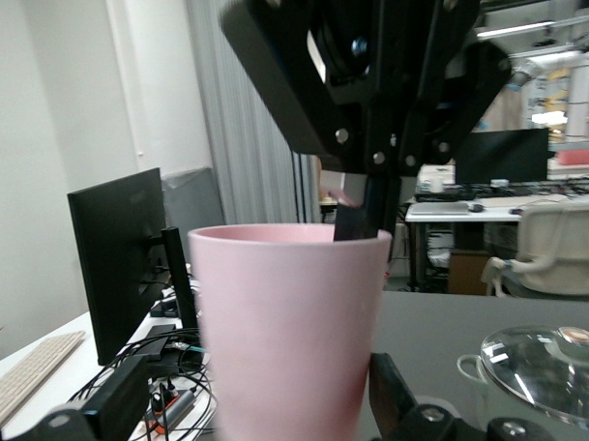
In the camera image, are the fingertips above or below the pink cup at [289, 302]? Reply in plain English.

The fingertips appear below the pink cup at [289, 302] in the camera image.

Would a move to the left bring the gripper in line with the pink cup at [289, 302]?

No

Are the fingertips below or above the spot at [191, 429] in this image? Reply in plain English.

The fingertips appear above the spot at [191, 429] in the image.

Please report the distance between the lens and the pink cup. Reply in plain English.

Around 116 millimetres.

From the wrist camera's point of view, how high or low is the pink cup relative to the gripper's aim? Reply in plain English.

46 millimetres up in the tool frame.

